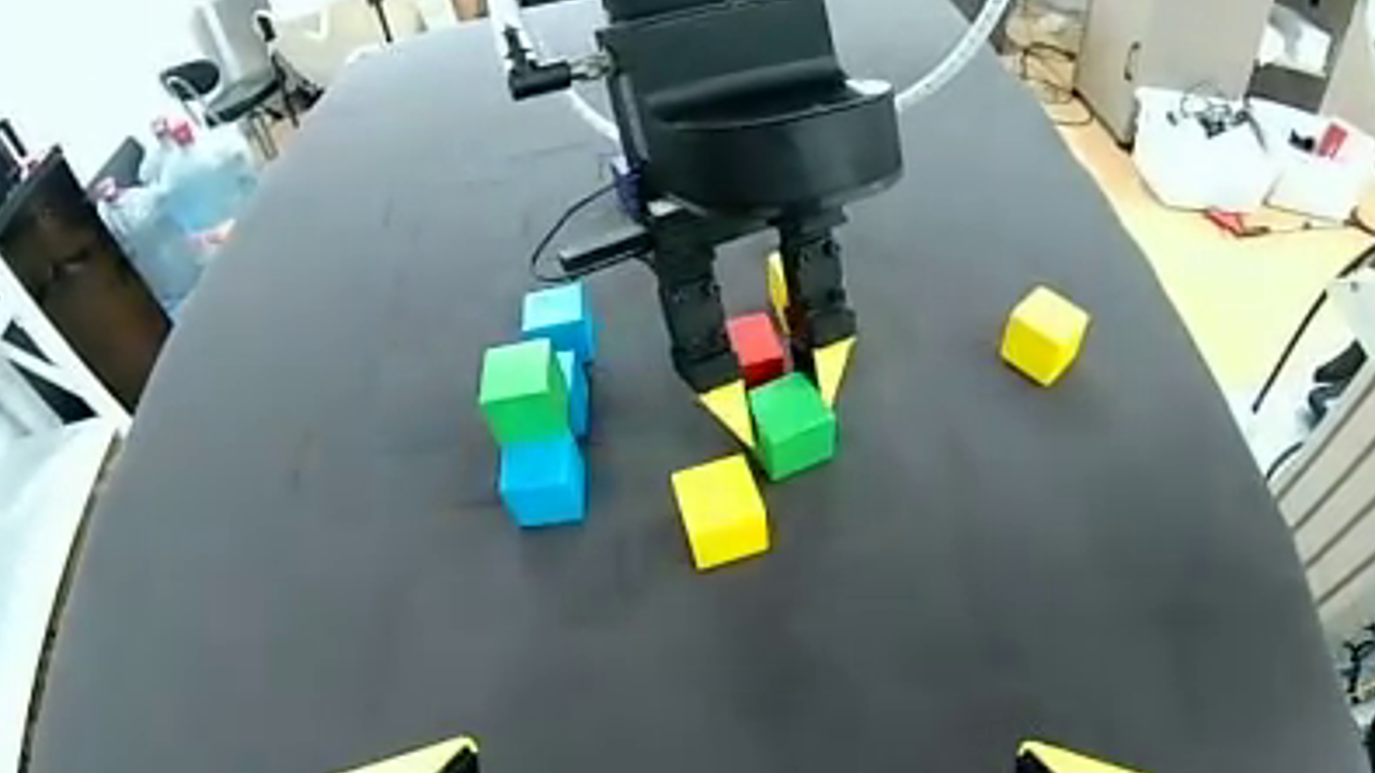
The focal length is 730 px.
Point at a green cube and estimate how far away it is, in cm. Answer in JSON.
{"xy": [791, 419], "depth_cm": 30.6}
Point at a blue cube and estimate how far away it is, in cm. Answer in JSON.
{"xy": [544, 471], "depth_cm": 29.9}
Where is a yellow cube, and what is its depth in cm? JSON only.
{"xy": [722, 506], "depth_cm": 28.6}
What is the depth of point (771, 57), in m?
0.207
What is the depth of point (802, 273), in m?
0.284
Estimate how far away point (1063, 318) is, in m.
0.326
